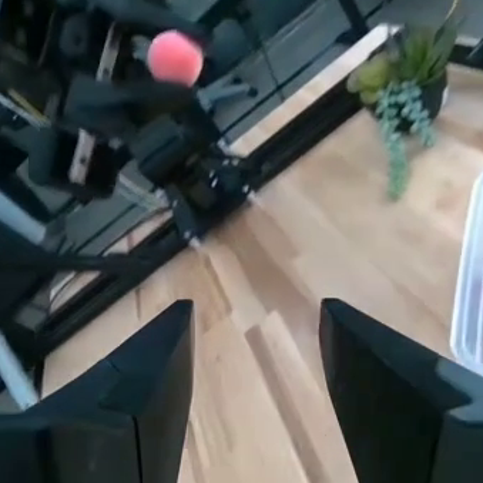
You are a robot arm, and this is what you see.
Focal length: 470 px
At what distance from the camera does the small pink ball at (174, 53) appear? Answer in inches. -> 11.5 inches
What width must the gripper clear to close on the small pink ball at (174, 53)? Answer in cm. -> 3.6 centimeters
